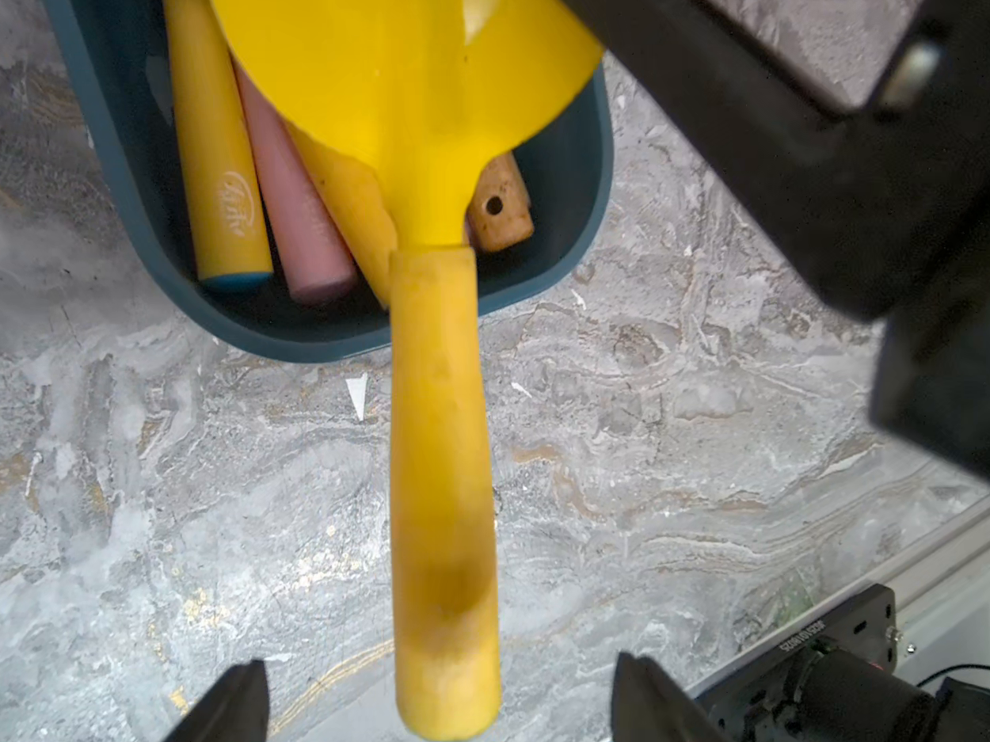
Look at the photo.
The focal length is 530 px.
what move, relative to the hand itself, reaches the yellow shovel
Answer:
0.7 centimeters to the left / 9.6 centimeters up / 3.3 centimeters forward
